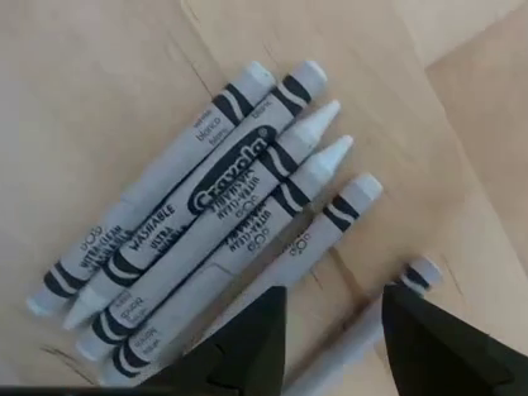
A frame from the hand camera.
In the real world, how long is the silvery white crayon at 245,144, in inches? 3.3 in
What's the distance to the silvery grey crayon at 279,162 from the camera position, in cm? 10.2 cm
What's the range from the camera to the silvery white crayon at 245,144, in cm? 10.0 cm
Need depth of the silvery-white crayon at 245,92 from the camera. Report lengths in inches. 3.9 in
